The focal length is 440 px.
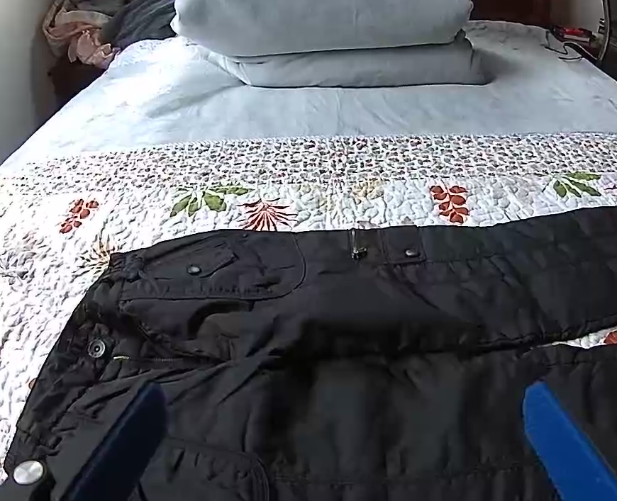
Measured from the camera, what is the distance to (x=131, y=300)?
0.445 m

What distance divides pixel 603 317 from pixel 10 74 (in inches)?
79.45

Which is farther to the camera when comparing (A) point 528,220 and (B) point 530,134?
(B) point 530,134

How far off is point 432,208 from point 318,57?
55.2 cm

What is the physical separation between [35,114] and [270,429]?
1889mm

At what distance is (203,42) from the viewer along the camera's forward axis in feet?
3.048

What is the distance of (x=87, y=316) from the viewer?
437mm

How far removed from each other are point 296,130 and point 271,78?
0.260m

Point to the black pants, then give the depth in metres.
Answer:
(379, 407), 0.351 metres

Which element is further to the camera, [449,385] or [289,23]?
[289,23]

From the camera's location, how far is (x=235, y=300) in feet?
1.471

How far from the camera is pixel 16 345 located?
0.424 metres

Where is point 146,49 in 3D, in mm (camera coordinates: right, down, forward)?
(-502, -610, 1166)

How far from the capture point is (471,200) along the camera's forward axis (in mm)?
620

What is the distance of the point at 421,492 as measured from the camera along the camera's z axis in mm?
287

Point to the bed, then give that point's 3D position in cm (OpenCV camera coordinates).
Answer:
(343,110), at (7.2, -30.3, 90.8)

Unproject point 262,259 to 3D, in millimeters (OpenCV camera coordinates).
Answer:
(-56, 11, 526)

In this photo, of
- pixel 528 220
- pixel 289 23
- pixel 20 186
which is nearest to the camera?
pixel 528 220

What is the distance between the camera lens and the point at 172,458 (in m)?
0.307
